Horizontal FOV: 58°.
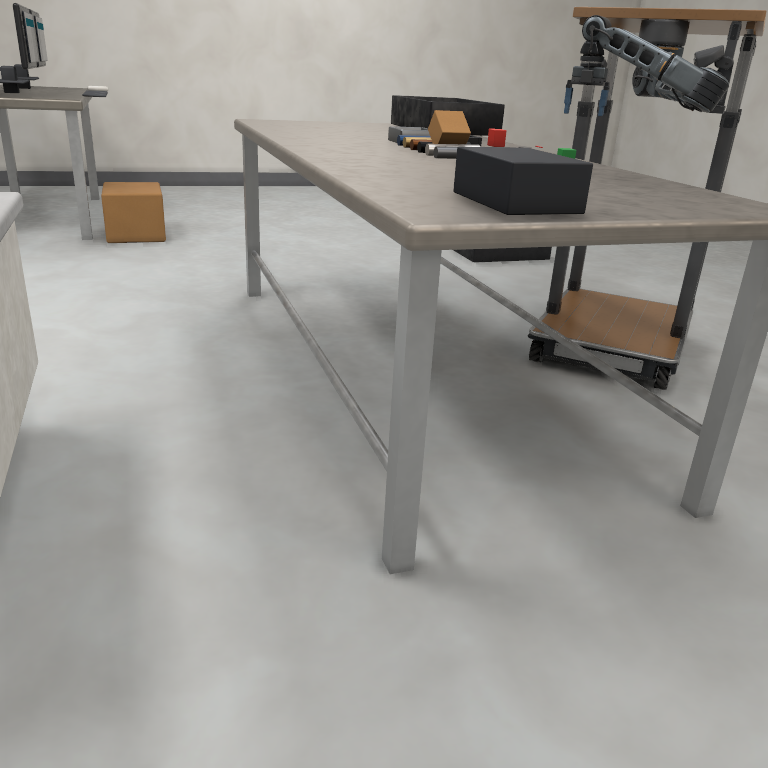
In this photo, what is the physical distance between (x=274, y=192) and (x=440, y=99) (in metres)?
3.093

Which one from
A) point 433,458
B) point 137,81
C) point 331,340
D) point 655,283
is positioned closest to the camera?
point 433,458

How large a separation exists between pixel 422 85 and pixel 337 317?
13.984 ft

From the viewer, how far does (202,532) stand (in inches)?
67.60

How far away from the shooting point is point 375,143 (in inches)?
97.73

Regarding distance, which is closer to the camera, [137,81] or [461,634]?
[461,634]

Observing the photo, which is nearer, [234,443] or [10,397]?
[10,397]

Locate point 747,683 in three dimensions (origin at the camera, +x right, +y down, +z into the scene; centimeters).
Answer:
(71.9, 59.2, 137.1)

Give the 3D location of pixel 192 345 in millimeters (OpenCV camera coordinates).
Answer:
(-780, -157, 2823)

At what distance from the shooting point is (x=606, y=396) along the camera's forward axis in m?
2.578

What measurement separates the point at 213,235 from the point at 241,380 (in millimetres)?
2343

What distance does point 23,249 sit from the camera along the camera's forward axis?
402.5cm

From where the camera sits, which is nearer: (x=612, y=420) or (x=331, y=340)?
(x=612, y=420)

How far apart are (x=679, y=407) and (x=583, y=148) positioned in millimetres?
1061

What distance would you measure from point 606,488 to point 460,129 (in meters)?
1.201

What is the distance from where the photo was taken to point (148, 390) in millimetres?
2425

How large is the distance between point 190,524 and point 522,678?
880mm

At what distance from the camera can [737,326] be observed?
1.691 m

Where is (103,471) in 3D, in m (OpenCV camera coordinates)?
(-0.786, 0.245, 1.943)

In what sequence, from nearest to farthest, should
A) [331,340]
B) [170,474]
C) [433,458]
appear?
1. [170,474]
2. [433,458]
3. [331,340]

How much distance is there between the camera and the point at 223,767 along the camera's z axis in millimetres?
1151

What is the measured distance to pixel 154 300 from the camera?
10.872 ft

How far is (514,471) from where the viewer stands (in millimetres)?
2057
